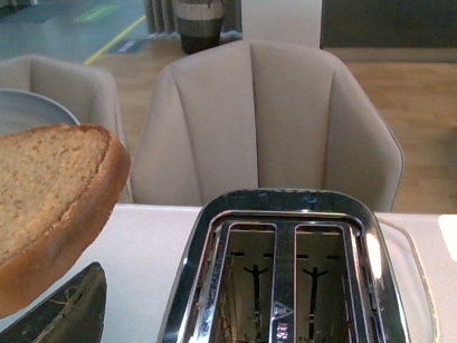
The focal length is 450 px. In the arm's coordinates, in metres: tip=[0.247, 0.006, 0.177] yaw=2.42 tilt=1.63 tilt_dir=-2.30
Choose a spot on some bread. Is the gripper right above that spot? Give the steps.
Bread: at (0, 217)
Where the gripper would land: below the image
Gap right in the image ≈ -0.117 m
Gap up in the image ≈ 0.084 m
Image right, in the arm's axes = (cos(yaw), sin(yaw)) = (cos(2.42), sin(2.42)) = (-0.751, 0.661)
Image up, in the arm's axes = (-sin(yaw), cos(yaw)) = (-0.661, -0.751)
Move = gap right × image right + gap up × image up = -0.117 × (-0.751, 0.661) + 0.084 × (-0.661, -0.751) = (0.032, -0.140) m
New position = tip + move = (0.247, 0.006) + (0.032, -0.140) = (0.279, -0.134) m
Length of the move = √(0.032² + (-0.140)²) = 0.144 m
Lined up (within 0.02 m)? 0.144 ≥ 0.02, so no
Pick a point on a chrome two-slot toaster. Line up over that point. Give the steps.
Chrome two-slot toaster: at (281, 315)
Where the gripper would land: below the image
Gap right in the image ≈ 0.008 m
Gap up in the image ≈ 0.133 m
Image right, in the arm's axes = (cos(yaw), sin(yaw)) = (cos(2.42), sin(2.42)) = (-0.751, 0.661)
Image up, in the arm's axes = (-sin(yaw), cos(yaw)) = (-0.661, -0.751)
Move = gap right × image right + gap up × image up = 0.008 × (-0.751, 0.661) + 0.133 × (-0.661, -0.751) = (-0.094, -0.095) m
New position = tip + move = (0.247, 0.006) + (-0.094, -0.095) = (0.153, -0.089) m
Length of the move = √((-0.094)² + (-0.095)²) = 0.134 m
Lined up before moving (within 0.02 m)? 0.134 ≥ 0.02, so no
